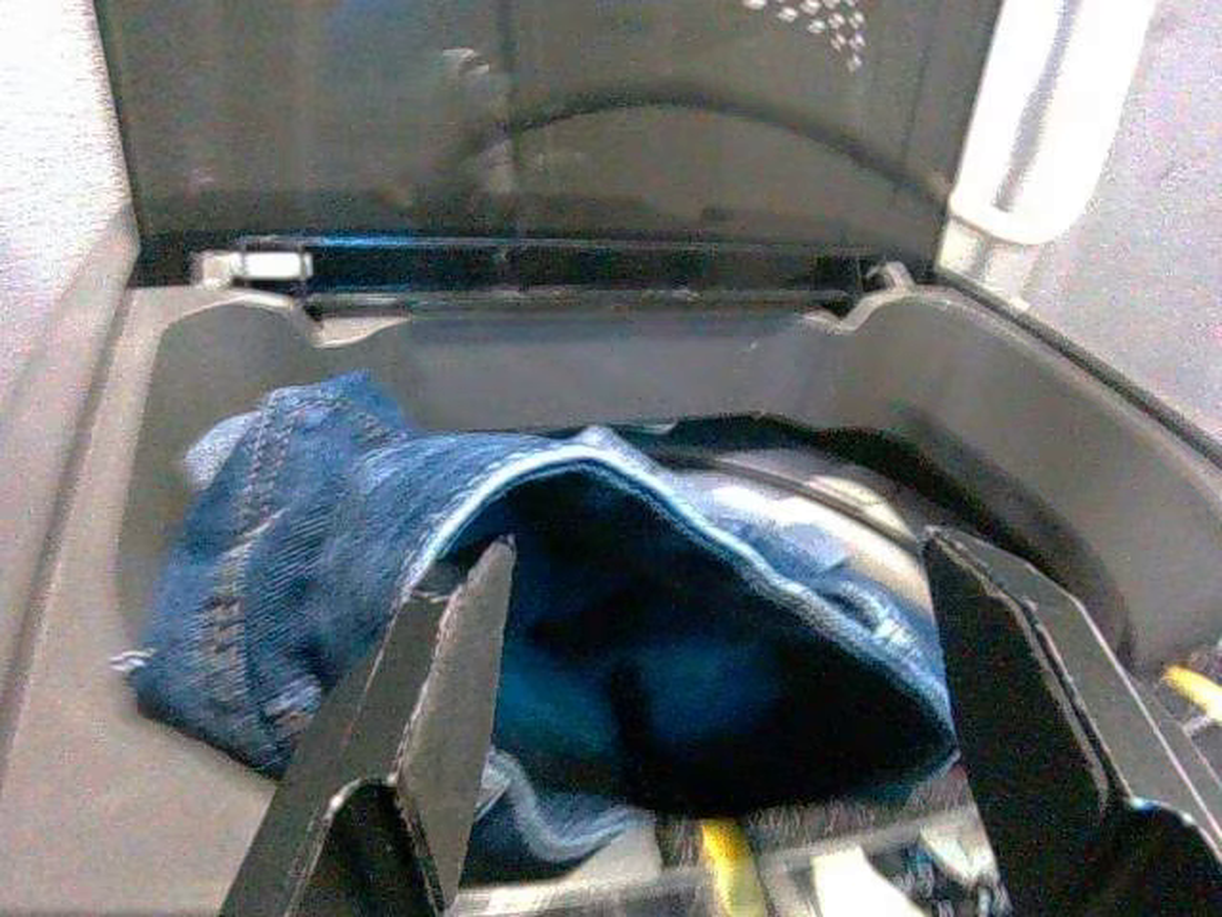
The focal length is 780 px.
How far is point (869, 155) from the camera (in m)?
0.430
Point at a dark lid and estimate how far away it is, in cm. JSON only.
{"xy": [804, 123], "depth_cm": 40.8}
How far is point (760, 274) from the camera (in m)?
0.432
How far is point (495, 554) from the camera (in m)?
0.097
